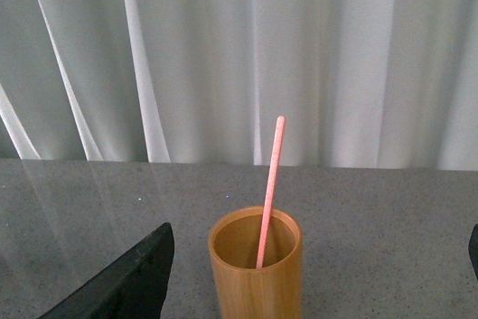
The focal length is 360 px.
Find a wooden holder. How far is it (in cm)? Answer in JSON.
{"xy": [256, 312], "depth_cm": 30.6}
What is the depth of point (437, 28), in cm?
52.9
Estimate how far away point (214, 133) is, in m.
0.670
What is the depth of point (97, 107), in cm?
62.0
